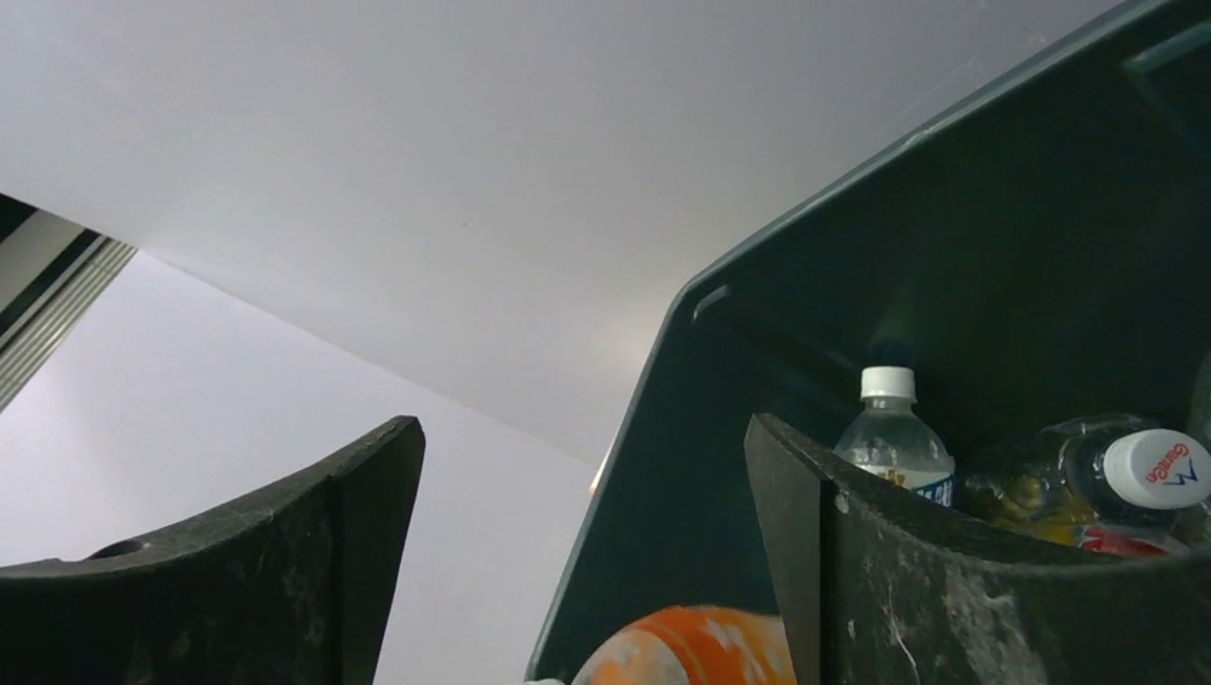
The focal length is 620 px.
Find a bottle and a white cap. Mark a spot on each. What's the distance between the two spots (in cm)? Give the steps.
Bottle: pixel (888, 443), depth ~ 35.6 cm
White cap: pixel (888, 381), depth ~ 37.1 cm
Gap in the image plane ~ 3.5 cm
Depth gap = 37.1 - 35.6 = 1.5 cm
Distance = sqrt(gap in the image plane**2 + depth gap**2) = sqrt(3.5**2 + 1.5**2) = 3.8 cm
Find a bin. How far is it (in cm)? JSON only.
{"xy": [994, 263], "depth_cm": 29.7}
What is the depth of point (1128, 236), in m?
0.26
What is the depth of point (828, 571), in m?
0.10
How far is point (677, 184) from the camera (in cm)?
47.8
